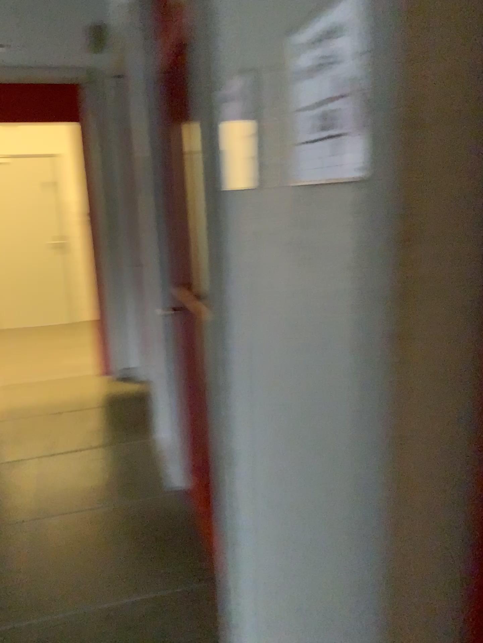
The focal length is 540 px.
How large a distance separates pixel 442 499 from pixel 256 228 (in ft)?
1.67

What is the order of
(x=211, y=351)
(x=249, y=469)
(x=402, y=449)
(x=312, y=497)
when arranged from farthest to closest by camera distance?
(x=211, y=351) > (x=249, y=469) > (x=312, y=497) > (x=402, y=449)

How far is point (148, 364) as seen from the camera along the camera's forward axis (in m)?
2.71

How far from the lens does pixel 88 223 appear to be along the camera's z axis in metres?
4.33

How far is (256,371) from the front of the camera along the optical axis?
3.22ft

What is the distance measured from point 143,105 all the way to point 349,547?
6.49 feet

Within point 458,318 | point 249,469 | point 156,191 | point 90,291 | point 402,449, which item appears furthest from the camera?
point 90,291

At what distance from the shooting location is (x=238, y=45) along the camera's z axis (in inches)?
35.1

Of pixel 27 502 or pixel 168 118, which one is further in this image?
pixel 27 502

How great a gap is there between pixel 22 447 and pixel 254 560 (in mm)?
2645

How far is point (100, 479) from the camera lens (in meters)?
2.90

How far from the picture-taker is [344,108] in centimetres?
64

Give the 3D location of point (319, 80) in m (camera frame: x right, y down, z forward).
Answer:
(0.10, -0.29, 0.67)

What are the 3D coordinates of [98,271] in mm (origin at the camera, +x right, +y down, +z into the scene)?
(-1157, -351, 4371)

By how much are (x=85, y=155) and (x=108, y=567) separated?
3123mm

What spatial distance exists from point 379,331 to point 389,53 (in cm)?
33

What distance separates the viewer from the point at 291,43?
0.70 metres

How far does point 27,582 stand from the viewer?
6.99ft

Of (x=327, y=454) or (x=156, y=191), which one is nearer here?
(x=327, y=454)

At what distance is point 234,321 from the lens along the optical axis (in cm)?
108

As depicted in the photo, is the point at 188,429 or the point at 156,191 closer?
the point at 188,429

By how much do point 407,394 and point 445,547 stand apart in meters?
0.18

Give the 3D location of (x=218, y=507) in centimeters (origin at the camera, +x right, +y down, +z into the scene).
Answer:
(-5, 49, 135)
